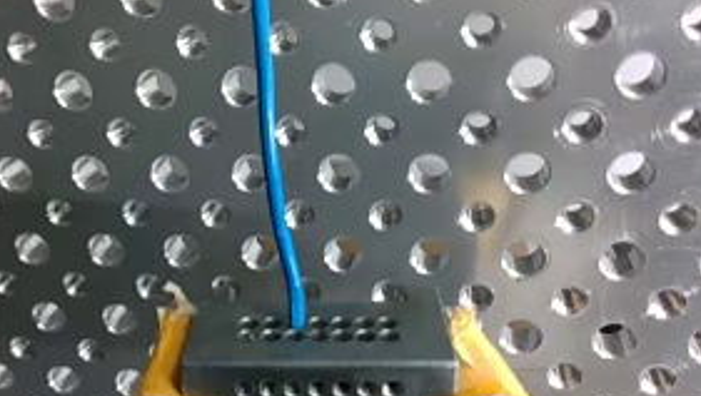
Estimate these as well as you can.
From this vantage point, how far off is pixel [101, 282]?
Approx. 188 millimeters.
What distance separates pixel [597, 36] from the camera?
Approx. 149 millimeters.
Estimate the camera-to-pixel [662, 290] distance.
Approx. 167 millimeters.
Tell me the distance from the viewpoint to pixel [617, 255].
Approx. 165 millimeters.
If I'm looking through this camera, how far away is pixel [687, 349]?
Approx. 171 millimeters.
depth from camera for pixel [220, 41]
Approx. 160 millimeters.
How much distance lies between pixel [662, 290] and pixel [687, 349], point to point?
Approx. 16 millimeters.
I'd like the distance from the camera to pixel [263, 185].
Approx. 171 millimeters.
